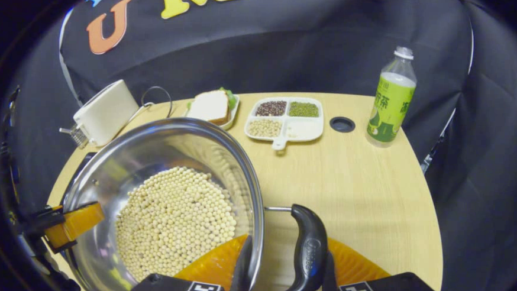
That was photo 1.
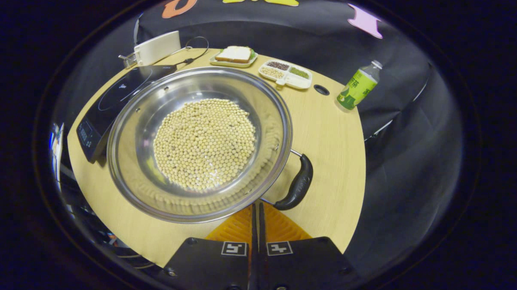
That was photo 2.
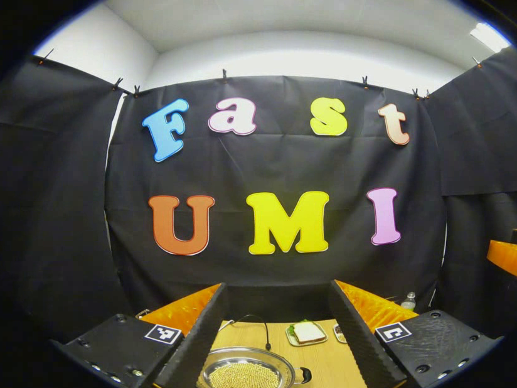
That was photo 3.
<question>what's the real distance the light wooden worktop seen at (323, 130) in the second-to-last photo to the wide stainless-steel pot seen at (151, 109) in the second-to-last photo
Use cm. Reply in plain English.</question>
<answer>The distance is about 35.8 cm.</answer>
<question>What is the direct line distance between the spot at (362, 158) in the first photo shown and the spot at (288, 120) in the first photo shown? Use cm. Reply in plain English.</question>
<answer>It's about 17.5 cm.</answer>
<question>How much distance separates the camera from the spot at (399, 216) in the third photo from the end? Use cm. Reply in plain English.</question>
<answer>About 20.5 cm from the camera.</answer>
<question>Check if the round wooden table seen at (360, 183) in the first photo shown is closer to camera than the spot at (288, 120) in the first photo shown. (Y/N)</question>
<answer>Y</answer>
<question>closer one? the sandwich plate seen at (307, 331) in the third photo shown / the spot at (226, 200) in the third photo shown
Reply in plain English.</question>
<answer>Closer: the sandwich plate seen at (307, 331) in the third photo shown</answer>
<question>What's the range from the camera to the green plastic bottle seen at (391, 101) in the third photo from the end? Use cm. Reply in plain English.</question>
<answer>The depth is 23.9 cm.</answer>
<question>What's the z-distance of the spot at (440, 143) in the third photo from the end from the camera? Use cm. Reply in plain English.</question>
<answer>That's 60.1 cm.</answer>
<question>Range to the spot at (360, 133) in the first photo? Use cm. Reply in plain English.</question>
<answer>Approximately 35.0 cm.</answer>
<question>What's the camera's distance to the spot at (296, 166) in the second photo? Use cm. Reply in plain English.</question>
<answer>Its depth is about 23.1 cm.</answer>
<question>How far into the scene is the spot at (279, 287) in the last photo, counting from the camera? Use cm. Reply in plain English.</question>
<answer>Roughly 77.4 cm.</answer>
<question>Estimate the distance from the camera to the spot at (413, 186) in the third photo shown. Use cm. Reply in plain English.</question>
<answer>The camera is 71.9 cm from the spot at (413, 186) in the third photo shown.</answer>
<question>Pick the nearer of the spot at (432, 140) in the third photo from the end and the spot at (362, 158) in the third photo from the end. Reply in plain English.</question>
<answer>The spot at (362, 158) in the third photo from the end, by the look of it.</answer>
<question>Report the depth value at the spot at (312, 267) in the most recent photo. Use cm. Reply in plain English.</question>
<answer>79.1 cm from the camera.</answer>
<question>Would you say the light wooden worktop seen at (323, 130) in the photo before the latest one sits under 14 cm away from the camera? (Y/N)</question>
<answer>N</answer>
